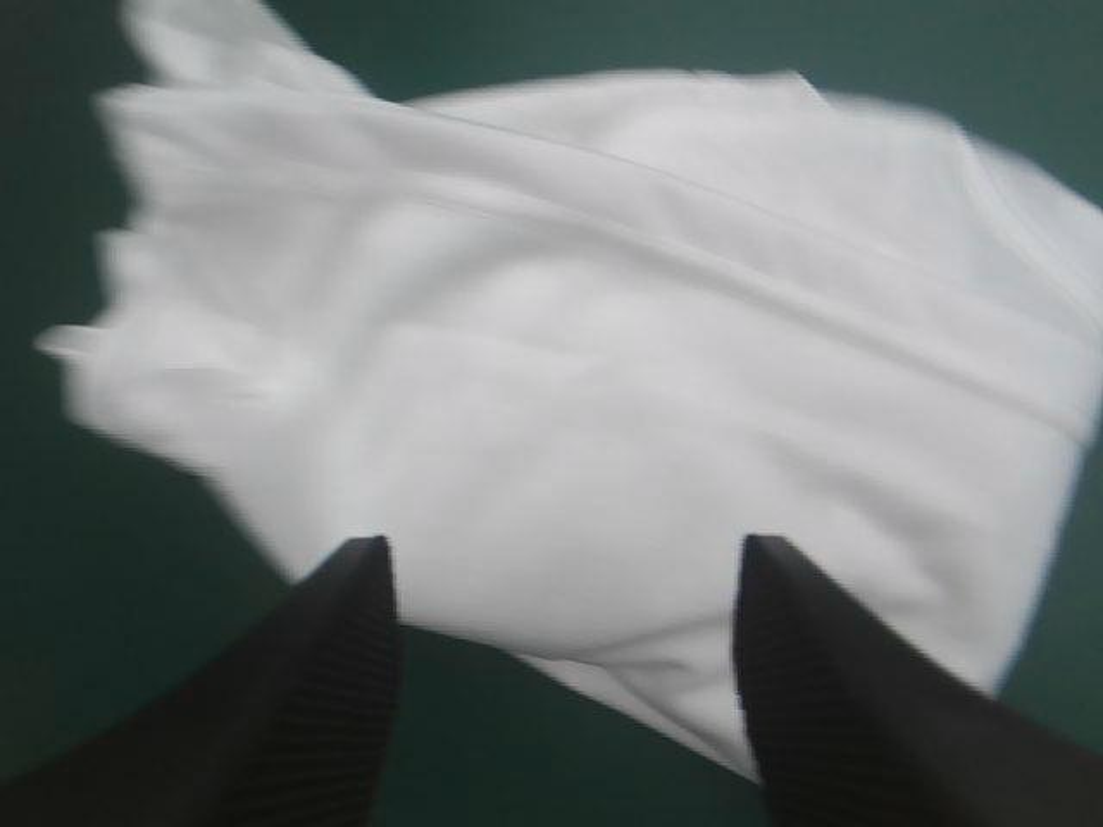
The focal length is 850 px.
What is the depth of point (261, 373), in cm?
30.0
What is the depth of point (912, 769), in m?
0.066
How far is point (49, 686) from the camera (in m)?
0.335
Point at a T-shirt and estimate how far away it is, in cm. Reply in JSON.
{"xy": [585, 343], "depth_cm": 27.6}
